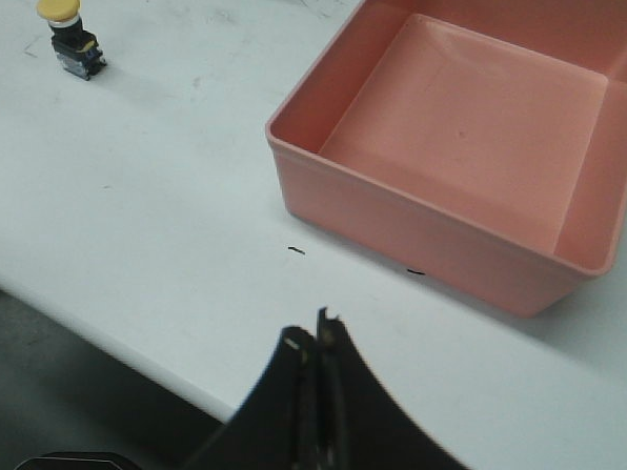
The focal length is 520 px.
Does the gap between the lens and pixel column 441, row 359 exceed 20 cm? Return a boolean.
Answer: True
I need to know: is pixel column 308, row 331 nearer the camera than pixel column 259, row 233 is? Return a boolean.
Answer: True
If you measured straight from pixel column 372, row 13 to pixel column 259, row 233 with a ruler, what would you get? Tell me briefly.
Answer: It comes to 22.1 cm.
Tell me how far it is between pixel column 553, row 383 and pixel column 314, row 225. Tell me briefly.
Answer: roughly 21.4 cm
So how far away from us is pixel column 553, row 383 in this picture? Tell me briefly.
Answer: The camera is 37.8 cm from pixel column 553, row 383.
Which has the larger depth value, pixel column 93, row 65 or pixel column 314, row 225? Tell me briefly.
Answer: Pixel column 93, row 65, by depth.
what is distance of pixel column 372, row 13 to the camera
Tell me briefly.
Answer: 46.0 cm, roughly.
